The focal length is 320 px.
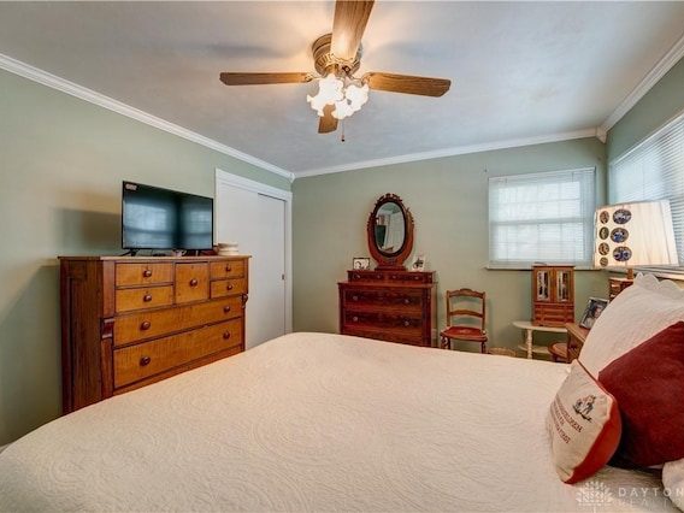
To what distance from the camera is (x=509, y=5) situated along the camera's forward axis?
5.10 ft

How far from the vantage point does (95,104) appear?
7.48 feet

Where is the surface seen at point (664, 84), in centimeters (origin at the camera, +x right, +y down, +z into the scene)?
(199, -107, 213)

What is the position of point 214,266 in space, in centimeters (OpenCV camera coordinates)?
(-105, 8, 261)

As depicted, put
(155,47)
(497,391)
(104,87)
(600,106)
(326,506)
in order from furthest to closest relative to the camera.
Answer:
(600,106), (104,87), (155,47), (497,391), (326,506)

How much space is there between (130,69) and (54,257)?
1323 mm

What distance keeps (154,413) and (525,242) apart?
138 inches

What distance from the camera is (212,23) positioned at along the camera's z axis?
63.2 inches

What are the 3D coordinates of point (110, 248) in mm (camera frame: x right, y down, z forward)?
(-1784, -60, 2393)

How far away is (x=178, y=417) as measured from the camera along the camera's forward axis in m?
1.03

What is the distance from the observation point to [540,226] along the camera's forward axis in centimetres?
337

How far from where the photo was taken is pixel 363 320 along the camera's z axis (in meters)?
3.57

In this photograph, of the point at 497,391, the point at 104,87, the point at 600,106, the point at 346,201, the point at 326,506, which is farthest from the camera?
the point at 346,201

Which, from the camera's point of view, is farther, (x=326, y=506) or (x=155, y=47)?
(x=155, y=47)

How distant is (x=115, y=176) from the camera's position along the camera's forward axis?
242 centimetres

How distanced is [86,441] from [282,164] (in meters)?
3.60

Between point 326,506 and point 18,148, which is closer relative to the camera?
point 326,506

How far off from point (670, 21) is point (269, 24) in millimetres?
1998

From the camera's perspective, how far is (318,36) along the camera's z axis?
171 centimetres

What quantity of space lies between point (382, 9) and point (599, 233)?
1.81 metres

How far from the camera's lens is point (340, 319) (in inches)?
145

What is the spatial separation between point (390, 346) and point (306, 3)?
71.1 inches

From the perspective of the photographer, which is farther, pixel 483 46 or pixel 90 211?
pixel 90 211
